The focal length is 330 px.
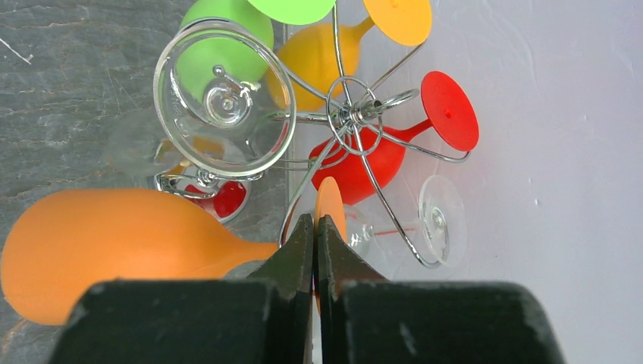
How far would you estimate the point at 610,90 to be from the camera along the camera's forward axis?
0.272 meters

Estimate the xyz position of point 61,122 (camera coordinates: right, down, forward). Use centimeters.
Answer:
(-30.6, -7.2, 38.5)

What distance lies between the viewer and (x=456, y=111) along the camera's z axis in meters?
0.288

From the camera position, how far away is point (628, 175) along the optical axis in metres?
0.259

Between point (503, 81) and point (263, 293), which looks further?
point (503, 81)

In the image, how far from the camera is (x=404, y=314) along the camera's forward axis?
32mm

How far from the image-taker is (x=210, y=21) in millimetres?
151

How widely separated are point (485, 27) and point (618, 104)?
0.155 meters

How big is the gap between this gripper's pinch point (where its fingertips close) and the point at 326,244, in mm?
46

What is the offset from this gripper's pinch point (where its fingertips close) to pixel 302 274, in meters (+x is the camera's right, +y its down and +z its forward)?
(-0.003, 0.006, -0.068)

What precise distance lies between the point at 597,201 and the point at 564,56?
135 millimetres

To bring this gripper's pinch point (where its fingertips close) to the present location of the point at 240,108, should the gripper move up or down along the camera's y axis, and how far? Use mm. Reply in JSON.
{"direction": "up", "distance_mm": 54}

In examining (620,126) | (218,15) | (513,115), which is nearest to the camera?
(218,15)

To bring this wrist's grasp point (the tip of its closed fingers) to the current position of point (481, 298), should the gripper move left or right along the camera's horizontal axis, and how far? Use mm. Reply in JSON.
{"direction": "right", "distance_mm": 18}

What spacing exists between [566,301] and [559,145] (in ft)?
0.453

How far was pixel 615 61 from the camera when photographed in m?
0.271

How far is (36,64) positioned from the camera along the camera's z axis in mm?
378

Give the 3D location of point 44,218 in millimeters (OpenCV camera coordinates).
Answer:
(-143, 18, 168)

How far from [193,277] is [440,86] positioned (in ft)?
0.801

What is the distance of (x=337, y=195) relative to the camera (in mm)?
167

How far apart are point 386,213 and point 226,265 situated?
0.312 meters

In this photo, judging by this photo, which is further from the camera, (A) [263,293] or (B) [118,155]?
(B) [118,155]

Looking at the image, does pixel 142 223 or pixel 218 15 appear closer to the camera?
pixel 142 223

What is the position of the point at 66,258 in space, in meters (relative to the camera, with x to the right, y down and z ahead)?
(-0.124, 0.037, 0.158)

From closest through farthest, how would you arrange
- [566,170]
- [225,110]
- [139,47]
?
[225,110] → [566,170] → [139,47]

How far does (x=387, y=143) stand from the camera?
33.0cm

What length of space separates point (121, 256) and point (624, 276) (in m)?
0.351
